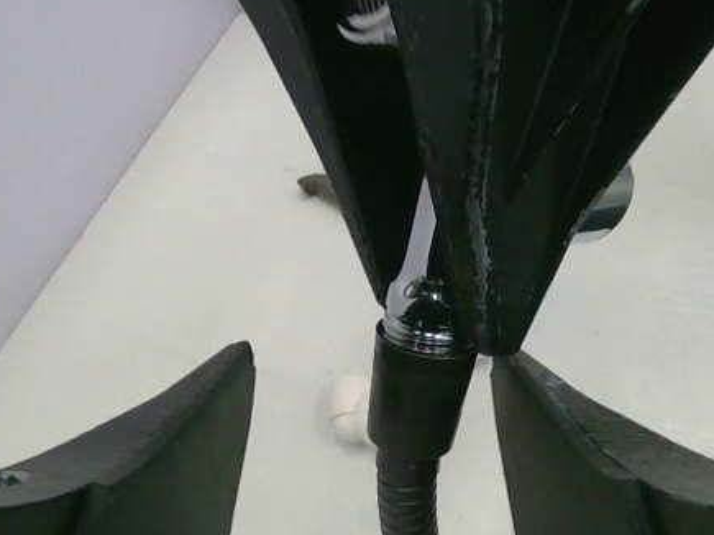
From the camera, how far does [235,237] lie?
0.649 m

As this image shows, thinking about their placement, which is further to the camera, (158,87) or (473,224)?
(158,87)

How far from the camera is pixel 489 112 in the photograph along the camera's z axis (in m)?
0.091

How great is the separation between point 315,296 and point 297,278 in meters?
0.031

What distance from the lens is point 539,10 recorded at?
9.5 centimetres

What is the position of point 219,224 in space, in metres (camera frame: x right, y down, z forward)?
(-0.142, -0.045, 0.671)

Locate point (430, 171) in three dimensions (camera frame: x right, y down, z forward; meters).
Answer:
(0.012, -0.016, 0.105)

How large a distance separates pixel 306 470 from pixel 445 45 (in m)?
0.424

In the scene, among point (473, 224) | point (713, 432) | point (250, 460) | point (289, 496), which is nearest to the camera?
point (473, 224)

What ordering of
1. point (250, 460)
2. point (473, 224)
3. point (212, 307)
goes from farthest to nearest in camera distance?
point (212, 307)
point (250, 460)
point (473, 224)

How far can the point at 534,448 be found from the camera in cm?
11.3

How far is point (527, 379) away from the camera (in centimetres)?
12.0

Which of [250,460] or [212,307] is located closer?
[250,460]

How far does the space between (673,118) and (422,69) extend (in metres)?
0.507

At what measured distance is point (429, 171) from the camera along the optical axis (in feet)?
0.347

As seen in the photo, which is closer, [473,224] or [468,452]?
[473,224]

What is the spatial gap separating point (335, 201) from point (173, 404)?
1.685 ft

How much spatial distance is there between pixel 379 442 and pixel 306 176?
0.540m

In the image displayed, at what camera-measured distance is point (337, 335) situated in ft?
1.736

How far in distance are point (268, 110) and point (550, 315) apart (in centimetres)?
43.6

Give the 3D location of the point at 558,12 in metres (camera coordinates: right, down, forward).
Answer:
(0.031, -0.040, 0.100)

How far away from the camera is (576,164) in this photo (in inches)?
4.67

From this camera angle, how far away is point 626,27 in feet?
0.330
